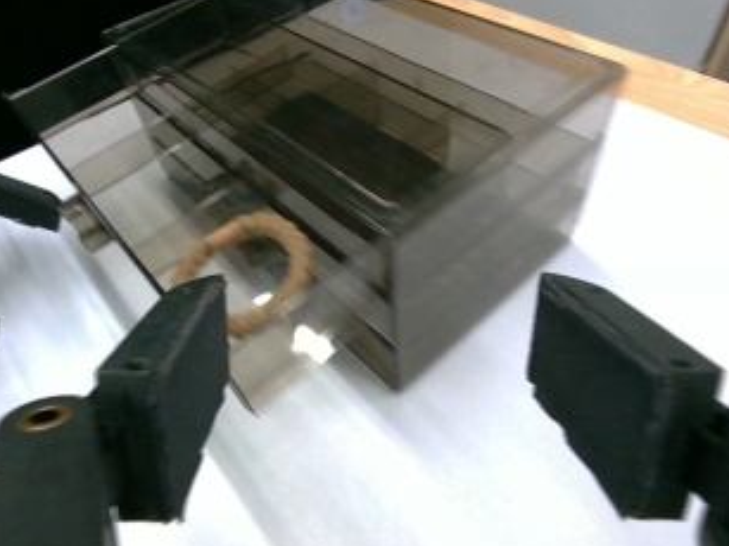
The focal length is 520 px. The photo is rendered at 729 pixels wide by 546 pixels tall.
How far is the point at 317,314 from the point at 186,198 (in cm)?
22.3

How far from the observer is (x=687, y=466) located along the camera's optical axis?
0.246 ft

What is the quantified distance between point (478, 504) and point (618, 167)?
0.741 feet

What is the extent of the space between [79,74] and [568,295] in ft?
0.964

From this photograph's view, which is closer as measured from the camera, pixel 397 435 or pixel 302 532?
pixel 302 532

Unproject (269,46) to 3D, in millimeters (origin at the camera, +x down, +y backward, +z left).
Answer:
(-148, -334, 62)

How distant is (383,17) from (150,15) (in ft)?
0.438

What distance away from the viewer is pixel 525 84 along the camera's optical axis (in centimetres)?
24.9

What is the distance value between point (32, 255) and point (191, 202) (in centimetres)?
10.8

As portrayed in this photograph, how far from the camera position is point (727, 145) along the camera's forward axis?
12.84 inches

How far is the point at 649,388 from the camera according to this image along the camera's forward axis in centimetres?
7.2

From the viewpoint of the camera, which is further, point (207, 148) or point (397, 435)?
point (207, 148)

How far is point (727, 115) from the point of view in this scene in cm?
37.5

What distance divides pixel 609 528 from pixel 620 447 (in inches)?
5.86

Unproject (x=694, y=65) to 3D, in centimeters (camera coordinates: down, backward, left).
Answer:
(-49.0, -125.4, -77.6)

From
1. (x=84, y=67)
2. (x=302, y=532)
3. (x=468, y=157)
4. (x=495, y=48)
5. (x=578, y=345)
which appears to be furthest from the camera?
(x=84, y=67)

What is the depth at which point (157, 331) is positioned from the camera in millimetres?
79

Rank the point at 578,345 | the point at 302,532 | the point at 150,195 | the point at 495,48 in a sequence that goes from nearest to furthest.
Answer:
the point at 578,345 < the point at 302,532 < the point at 495,48 < the point at 150,195

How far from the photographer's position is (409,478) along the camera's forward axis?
0.216 meters

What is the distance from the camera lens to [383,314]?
0.196 m

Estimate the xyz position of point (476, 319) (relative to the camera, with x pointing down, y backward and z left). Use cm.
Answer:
(2.3, -25.4, -5.4)

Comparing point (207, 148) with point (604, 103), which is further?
point (207, 148)

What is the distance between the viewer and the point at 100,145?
0.307 m
